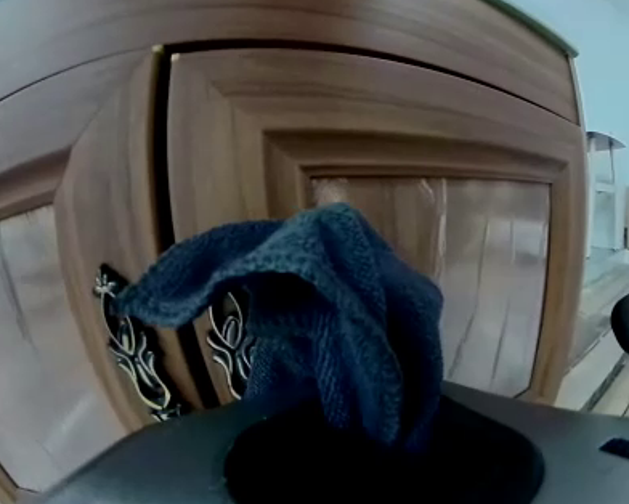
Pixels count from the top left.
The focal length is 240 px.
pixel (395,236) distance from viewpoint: 10 centimetres
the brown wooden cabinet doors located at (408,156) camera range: 10 centimetres
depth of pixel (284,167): 9 centimetres
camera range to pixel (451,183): 10 centimetres
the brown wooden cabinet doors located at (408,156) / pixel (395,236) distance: 4 centimetres
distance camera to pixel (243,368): 9 centimetres
